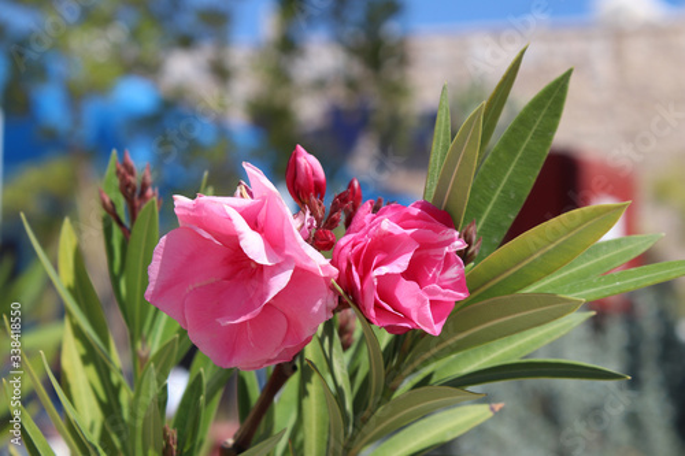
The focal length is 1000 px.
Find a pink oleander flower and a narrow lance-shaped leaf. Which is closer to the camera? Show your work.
Pink oleander flower: at (241, 278), depth ≈ 27.2 cm
Narrow lance-shaped leaf: at (515, 165), depth ≈ 30.2 cm
Comparison: 27.2 < 30.2
Answer: pink oleander flower
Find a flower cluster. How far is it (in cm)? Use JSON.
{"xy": [288, 274], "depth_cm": 25.9}
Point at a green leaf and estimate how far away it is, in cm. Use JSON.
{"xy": [85, 356], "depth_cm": 35.2}
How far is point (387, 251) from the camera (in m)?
0.273
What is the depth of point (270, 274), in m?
0.261
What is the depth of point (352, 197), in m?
0.298
